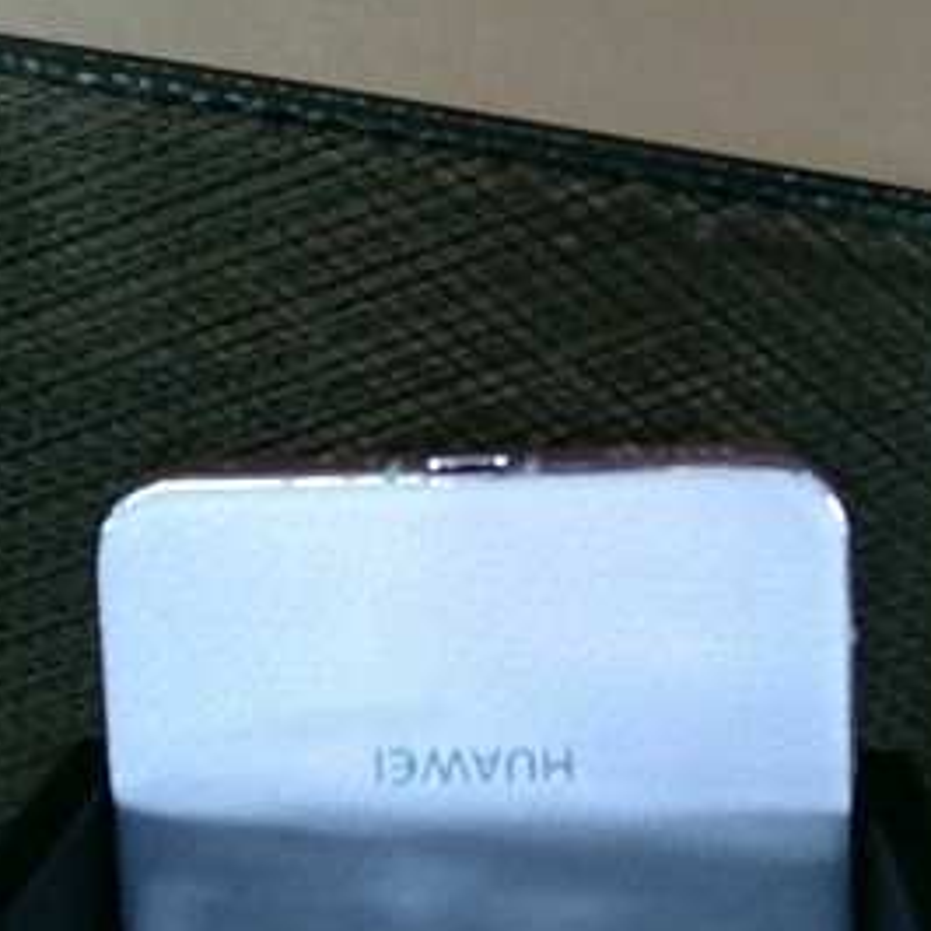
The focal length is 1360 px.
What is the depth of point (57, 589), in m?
0.222
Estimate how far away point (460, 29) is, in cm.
22.0
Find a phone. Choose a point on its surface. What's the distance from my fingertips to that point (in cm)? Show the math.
Where the fingertips would meet: pixel (507, 796), depth ≈ 16.4 cm
Phone: pixel (484, 733), depth ≈ 13.5 cm
Ahead = object depth − fingertip depth = 13.5 − 16.4 = -2.9 cm
Right of the fingertips ≈ 0.0 cm
Down from the fingertips ≈ -1.7 cm
Distance = √(ahead² + right² + down²) = √((-2.9)² + 0.0² + (-1.7)²) = 3.4 cm
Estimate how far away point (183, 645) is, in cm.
13.4
